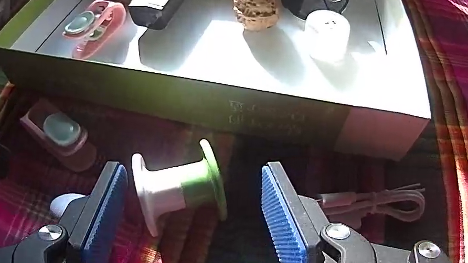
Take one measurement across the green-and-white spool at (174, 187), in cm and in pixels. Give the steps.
Physical span ≈ 3.0 cm
Edge pixels: (138, 197), (221, 176)
Span in pixels = √((221 - 138)² + (197 - 176)²) = 86 px
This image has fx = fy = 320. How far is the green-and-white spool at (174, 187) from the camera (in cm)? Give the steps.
Distance from the camera = focal length × physical span / span in pixels = 320 × 3.0 / 86 = 11.2 cm
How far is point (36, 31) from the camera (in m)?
0.211
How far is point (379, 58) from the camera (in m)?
0.173
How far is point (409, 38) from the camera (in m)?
0.135
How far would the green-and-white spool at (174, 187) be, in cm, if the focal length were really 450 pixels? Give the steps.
Distance from the camera = focal length × physical span / span in pixels = 450 × 3.0 / 86 = 15.7 cm
